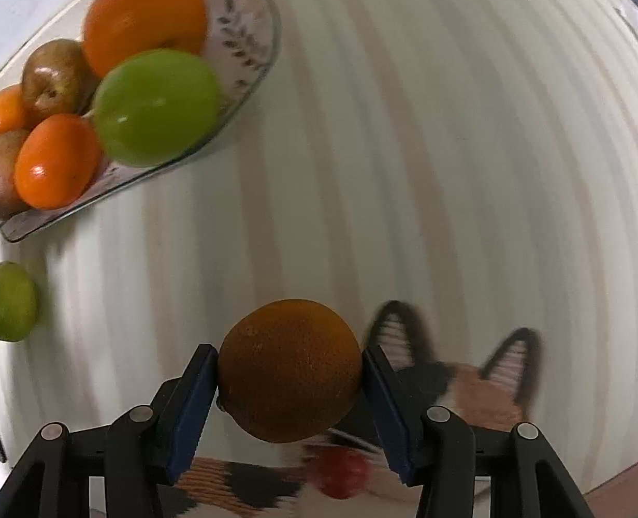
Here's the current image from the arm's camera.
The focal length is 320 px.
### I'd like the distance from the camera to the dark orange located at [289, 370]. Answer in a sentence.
The distance from the camera to the dark orange located at [289, 370] is 9.2 cm.

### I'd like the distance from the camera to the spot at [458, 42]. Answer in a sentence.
The distance from the camera to the spot at [458, 42] is 14.7 cm.

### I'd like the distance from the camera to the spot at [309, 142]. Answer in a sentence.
The distance from the camera to the spot at [309, 142] is 15.4 cm.

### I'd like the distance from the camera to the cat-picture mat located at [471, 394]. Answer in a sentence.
The distance from the camera to the cat-picture mat located at [471, 394] is 13.0 cm.

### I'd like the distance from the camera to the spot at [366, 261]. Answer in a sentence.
The distance from the camera to the spot at [366, 261] is 14.4 cm.

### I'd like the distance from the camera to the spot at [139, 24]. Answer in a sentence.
The distance from the camera to the spot at [139, 24] is 10.1 cm.

